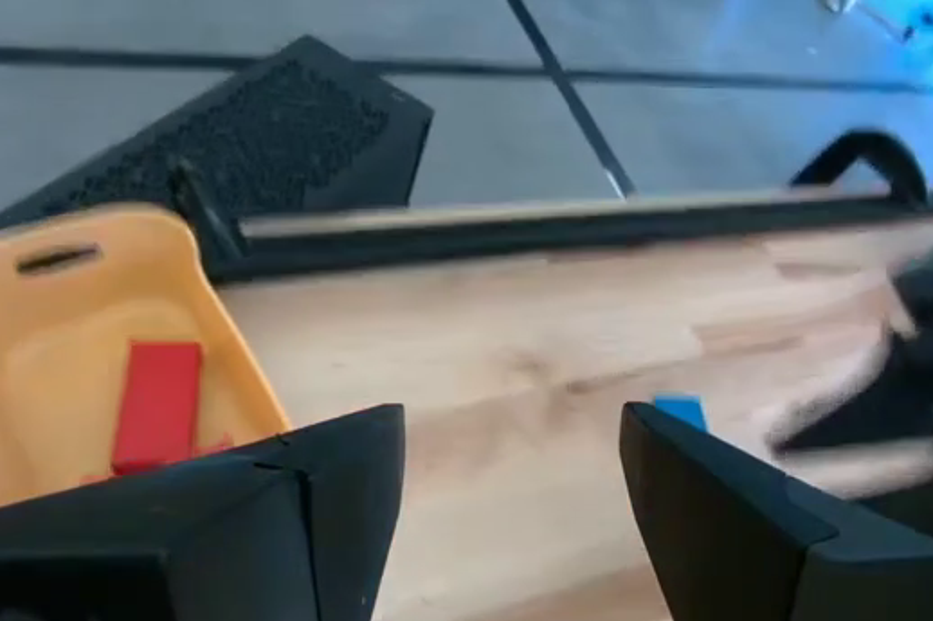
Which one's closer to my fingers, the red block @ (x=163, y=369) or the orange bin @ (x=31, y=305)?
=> The red block
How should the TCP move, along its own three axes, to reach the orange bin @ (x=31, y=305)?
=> 0.203 m to the left / 0.023 m down / 0.151 m forward
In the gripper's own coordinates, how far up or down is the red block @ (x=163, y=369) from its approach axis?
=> 0.053 m down
